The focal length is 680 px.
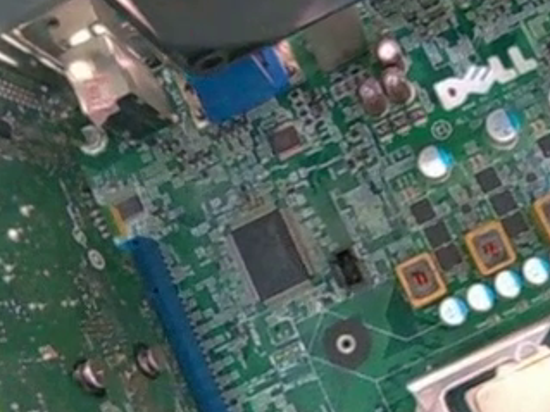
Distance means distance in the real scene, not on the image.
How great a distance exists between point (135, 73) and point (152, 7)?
0.070 m

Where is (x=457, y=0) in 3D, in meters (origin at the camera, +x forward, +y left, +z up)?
(0.180, -0.049, 0.055)

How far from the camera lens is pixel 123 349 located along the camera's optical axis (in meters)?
0.151

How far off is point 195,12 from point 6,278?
5.7 centimetres

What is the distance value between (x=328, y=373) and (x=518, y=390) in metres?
0.048

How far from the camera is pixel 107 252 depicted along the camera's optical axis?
0.549 feet

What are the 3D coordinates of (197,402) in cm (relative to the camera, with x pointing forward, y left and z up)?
(16.9, 1.9, -4.8)

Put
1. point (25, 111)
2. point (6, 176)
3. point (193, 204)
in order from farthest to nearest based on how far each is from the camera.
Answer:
point (193, 204) > point (25, 111) > point (6, 176)

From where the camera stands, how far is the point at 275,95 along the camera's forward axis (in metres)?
0.188

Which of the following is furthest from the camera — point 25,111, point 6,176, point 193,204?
point 193,204

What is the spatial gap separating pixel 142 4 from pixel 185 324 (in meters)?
0.093

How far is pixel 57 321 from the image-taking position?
0.134 meters

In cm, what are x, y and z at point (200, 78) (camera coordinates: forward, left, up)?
(18.1, 1.8, 3.2)

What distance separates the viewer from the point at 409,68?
0.180 m

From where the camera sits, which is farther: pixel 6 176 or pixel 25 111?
pixel 25 111

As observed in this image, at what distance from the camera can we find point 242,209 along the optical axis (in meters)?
0.186

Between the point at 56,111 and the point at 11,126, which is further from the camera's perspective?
the point at 56,111

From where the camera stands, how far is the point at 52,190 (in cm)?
15.8

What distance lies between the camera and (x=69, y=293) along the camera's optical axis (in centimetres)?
14.3

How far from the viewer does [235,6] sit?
4.87 inches

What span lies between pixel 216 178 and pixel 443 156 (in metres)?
0.061

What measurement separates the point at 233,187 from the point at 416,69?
5.8 centimetres
